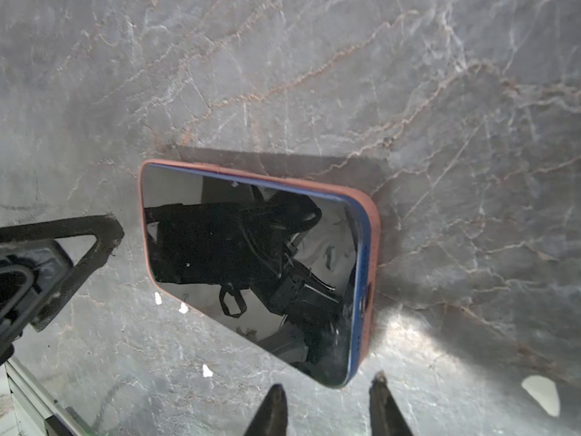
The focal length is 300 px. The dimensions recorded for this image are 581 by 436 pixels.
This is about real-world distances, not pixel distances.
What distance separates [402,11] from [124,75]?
0.595ft

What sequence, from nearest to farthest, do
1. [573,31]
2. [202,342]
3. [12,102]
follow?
[573,31] < [202,342] < [12,102]

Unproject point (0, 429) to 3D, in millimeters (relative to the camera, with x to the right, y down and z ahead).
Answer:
(-485, 337, 575)

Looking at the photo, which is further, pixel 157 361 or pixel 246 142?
pixel 157 361

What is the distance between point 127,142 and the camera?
22.2 cm

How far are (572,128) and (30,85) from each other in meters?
0.401

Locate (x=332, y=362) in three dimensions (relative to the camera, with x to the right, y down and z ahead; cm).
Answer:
(1.7, 5.3, 11.7)

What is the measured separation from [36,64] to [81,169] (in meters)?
0.101

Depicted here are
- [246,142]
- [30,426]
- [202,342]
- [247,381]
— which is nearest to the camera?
[246,142]

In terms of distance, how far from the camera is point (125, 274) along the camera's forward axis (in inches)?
9.96

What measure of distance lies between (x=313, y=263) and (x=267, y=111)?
0.222 feet

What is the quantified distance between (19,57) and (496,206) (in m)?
0.409

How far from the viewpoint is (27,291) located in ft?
0.466

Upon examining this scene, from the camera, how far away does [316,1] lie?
0.388ft

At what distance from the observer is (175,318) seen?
21.6 centimetres

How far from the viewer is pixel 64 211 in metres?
0.309

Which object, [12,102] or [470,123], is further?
[12,102]

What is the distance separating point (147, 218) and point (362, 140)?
136 mm

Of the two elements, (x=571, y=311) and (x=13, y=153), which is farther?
(x=13, y=153)

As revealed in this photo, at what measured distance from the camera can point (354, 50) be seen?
0.364ft

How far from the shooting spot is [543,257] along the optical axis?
0.269 feet

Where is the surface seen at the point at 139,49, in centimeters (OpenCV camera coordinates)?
(-8.7, -9.3, 19.6)

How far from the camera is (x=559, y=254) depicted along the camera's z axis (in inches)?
3.13
